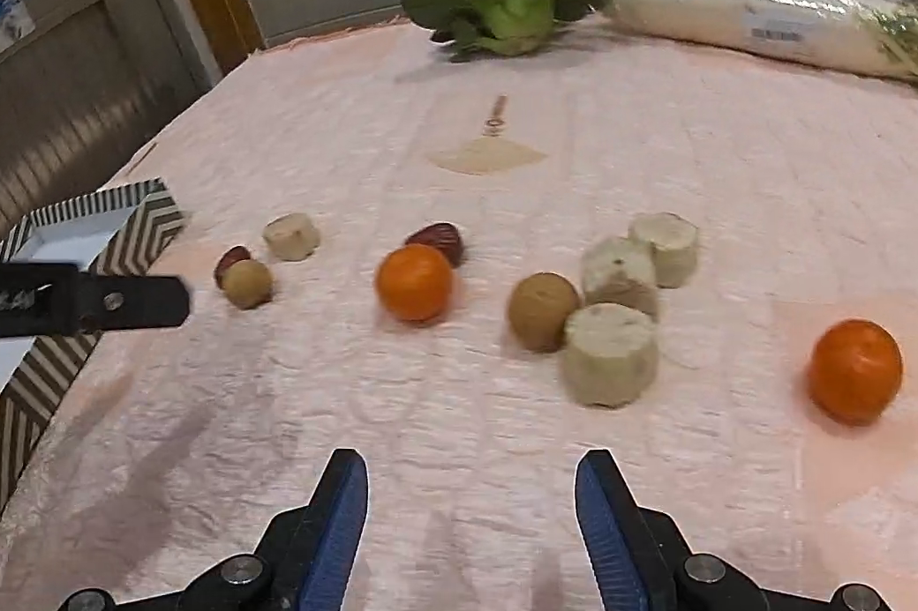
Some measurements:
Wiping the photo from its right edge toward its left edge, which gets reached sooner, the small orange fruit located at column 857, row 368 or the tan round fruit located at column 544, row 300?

The small orange fruit

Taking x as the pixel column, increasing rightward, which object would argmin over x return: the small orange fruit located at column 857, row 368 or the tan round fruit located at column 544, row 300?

The tan round fruit

